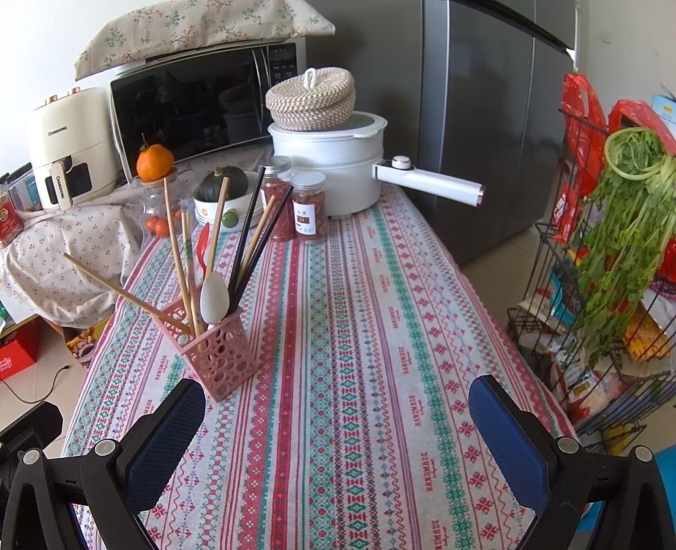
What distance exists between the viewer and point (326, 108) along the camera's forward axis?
483 mm

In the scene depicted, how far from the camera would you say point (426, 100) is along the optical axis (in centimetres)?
59.6

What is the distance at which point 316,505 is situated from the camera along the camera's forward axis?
230 mm

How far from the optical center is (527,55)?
2.004 ft

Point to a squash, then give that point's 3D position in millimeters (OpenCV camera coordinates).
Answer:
[212, 186], at (-250, -192, 557)

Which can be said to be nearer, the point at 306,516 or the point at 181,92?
the point at 306,516

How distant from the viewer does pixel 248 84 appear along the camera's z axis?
24.00 inches

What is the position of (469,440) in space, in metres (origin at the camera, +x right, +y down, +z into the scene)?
(0.131, 0.158, 0.268)

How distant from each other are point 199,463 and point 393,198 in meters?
0.636

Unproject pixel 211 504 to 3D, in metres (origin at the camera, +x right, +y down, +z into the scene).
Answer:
(-0.123, 0.210, 0.226)

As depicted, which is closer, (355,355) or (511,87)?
(355,355)

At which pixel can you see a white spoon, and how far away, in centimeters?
[214, 298], 26.2 centimeters

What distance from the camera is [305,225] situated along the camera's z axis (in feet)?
1.746

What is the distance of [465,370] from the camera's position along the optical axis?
34.0cm

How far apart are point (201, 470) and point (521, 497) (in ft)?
0.989

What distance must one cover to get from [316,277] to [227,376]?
224 mm

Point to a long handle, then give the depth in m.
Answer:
(440, 185), 0.524 m

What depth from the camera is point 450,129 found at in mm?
608

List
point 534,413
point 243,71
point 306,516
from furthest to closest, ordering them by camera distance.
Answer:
point 243,71 > point 534,413 > point 306,516

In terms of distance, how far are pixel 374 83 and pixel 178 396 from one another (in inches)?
33.02
